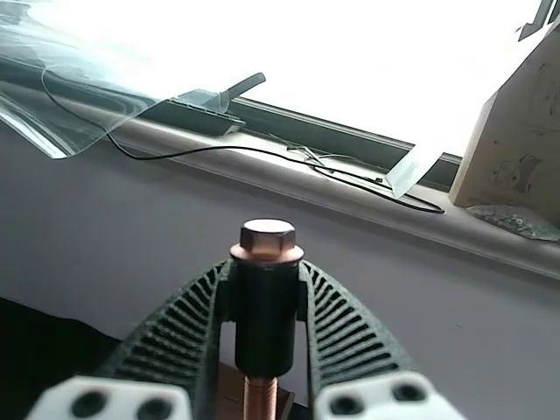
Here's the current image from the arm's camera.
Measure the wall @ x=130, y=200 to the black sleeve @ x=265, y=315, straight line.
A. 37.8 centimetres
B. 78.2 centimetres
A. 37.8 centimetres
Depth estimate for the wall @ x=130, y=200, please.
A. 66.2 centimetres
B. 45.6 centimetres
B. 45.6 centimetres
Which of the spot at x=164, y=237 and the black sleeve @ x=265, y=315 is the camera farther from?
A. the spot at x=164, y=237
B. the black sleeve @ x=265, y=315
A. the spot at x=164, y=237
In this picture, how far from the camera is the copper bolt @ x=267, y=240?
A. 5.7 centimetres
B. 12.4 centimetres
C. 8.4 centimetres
B. 12.4 centimetres
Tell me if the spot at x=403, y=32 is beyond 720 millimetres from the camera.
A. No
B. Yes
A. No
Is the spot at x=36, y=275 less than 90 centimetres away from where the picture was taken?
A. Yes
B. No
A. Yes
